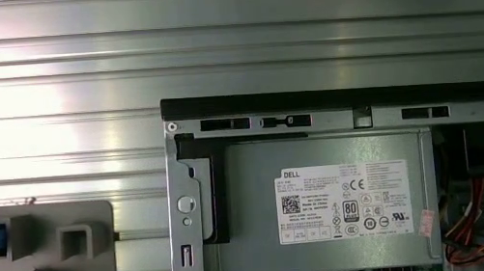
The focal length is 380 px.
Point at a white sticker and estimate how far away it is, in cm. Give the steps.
Location: (330, 203)
Endpoints: (277, 207), (410, 195)
Apparent span = sqrt((410 - 277)^2 + (207 - 195)^2) = 134 px
Actual span ≈ 7.7 cm
Distance from the camera = focal length * actual span / apparent span = 380 * 7.7 / 134 = 21.8 cm
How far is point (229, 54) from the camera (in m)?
0.38
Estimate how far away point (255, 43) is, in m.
0.38
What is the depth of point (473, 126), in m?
0.22
